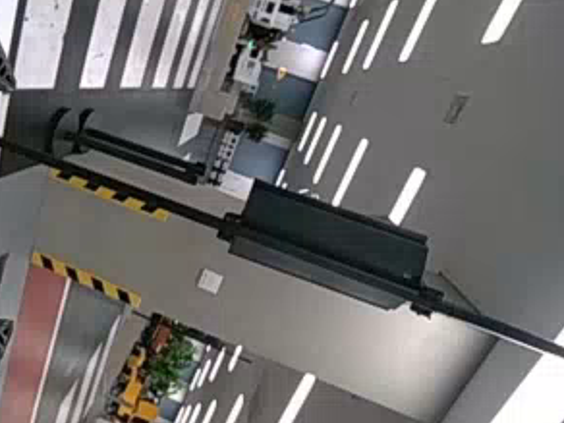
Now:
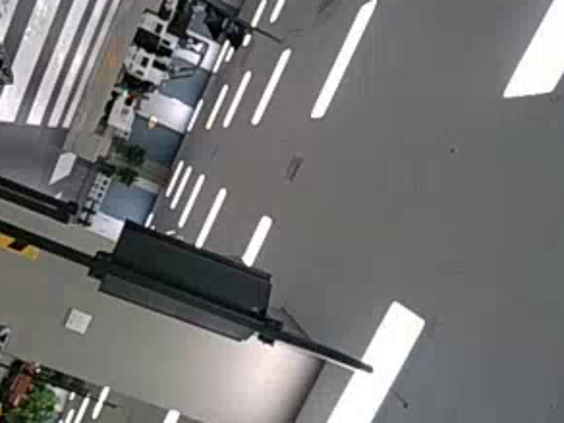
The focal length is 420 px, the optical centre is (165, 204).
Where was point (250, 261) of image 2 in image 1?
[398, 220]
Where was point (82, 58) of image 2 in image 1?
[203, 14]
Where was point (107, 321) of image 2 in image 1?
[239, 282]
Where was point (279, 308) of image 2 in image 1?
[437, 273]
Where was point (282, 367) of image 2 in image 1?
[444, 341]
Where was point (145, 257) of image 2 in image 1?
[277, 219]
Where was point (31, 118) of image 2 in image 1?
[157, 82]
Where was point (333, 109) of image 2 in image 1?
[515, 27]
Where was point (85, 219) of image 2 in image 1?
[215, 178]
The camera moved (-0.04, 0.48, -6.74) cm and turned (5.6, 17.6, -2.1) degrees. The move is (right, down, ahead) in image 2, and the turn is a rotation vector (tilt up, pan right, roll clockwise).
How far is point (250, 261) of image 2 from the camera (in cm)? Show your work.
In image 1: (398, 220)
Lens distortion: small
With the camera's turn undone = (398, 220) rotated by (-5.6, -17.6, 2.1) degrees = (250, 263)
Parallax in y = 263 - 261 = 2 px, too small to triangulate
Depth ≈ 440.9 cm
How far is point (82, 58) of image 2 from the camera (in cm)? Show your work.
In image 1: (203, 14)
Lens distortion: small
With the camera's turn undone = (203, 14) rotated by (-5.6, -17.6, 2.1) degrees = (80, 58)
Parallax in x = 80 - 82 = -2 px, too small to triangulate
Depth ≈ 513.5 cm
